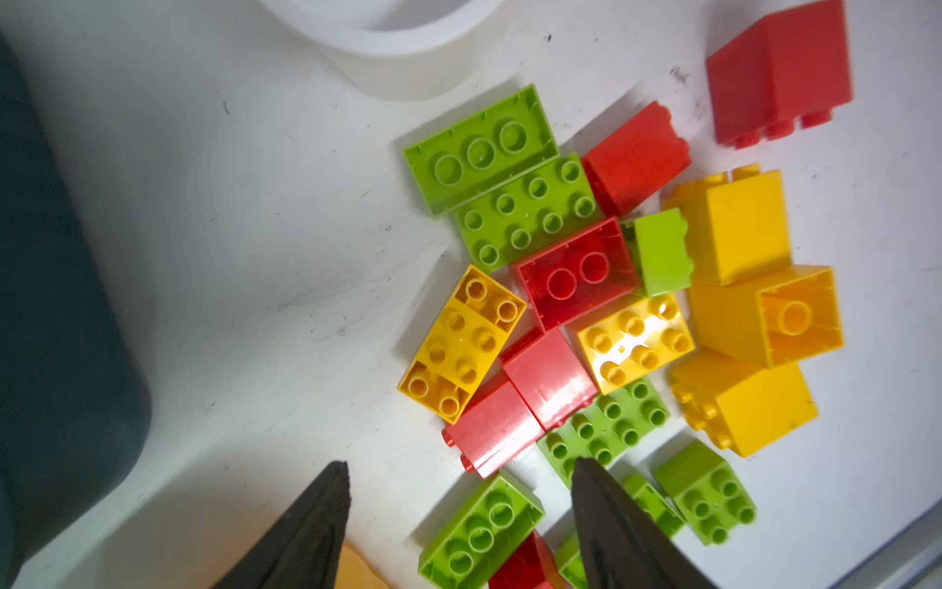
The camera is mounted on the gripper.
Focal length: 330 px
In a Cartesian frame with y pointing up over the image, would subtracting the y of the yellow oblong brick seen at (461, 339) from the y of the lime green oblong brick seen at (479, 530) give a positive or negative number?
negative
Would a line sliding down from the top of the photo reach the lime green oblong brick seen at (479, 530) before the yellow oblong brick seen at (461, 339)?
no
